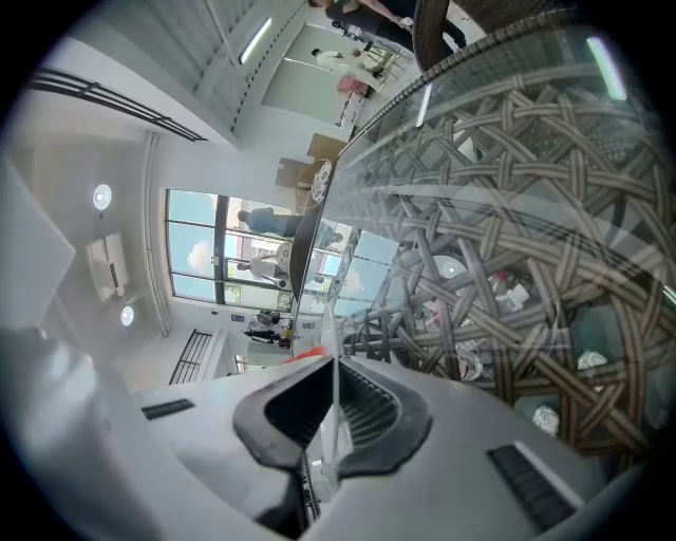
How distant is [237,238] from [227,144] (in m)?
2.27

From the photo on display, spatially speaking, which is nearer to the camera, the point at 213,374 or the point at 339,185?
the point at 339,185

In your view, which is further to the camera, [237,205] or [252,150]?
[237,205]

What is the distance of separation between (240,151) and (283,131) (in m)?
1.05

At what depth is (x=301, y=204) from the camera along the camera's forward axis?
3018mm

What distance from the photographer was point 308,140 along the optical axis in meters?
2.89

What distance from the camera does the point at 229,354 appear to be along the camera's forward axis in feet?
14.40

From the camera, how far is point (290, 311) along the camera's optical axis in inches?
195.62

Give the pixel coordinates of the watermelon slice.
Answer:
(314, 352)

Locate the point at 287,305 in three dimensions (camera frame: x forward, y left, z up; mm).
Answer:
(4861, 1598, -925)

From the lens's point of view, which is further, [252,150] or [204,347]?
[204,347]

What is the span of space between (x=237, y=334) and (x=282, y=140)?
18.037 ft

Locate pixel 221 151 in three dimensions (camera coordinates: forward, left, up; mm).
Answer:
(2527, 2597, 2767)

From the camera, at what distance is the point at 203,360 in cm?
312.5

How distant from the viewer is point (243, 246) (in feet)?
12.87

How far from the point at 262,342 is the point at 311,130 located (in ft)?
19.74

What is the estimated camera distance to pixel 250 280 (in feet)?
14.03

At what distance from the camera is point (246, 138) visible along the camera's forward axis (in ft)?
8.39
